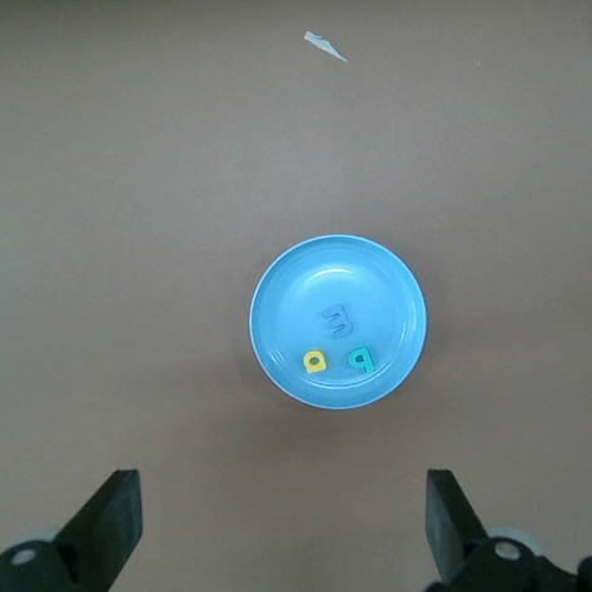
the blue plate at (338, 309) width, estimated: 195 millimeters
